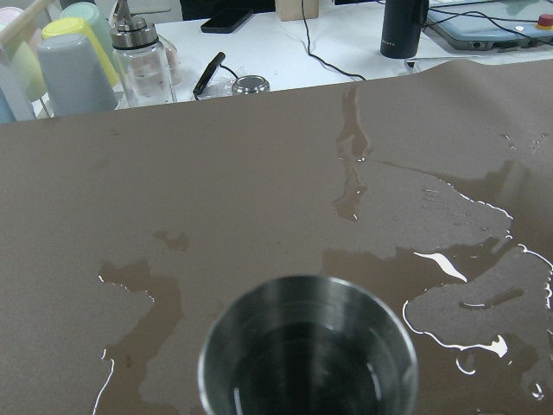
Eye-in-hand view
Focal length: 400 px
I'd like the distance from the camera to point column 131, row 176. 342 millimetres
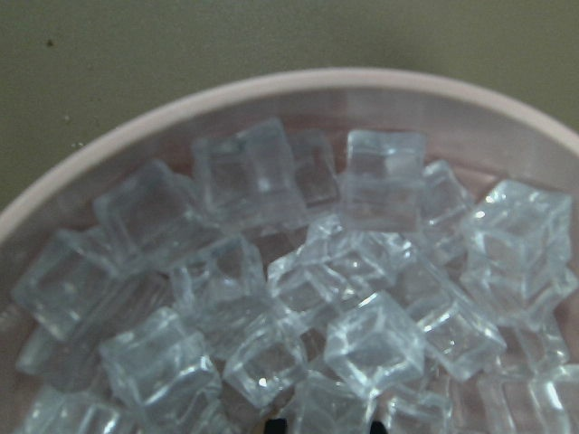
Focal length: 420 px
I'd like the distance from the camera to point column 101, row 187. 95 millimetres
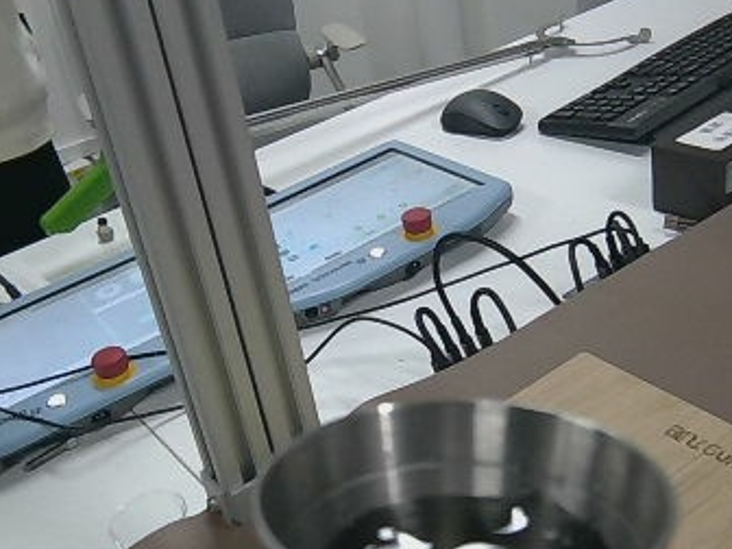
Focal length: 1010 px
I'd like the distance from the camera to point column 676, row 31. 1414 millimetres
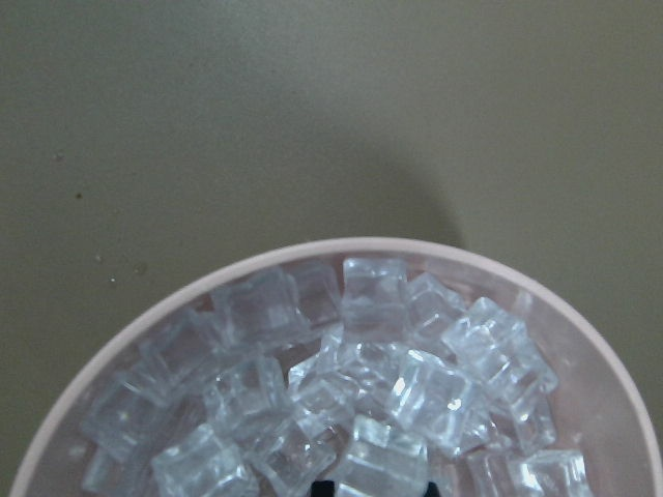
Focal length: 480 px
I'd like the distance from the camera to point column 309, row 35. 214 millimetres
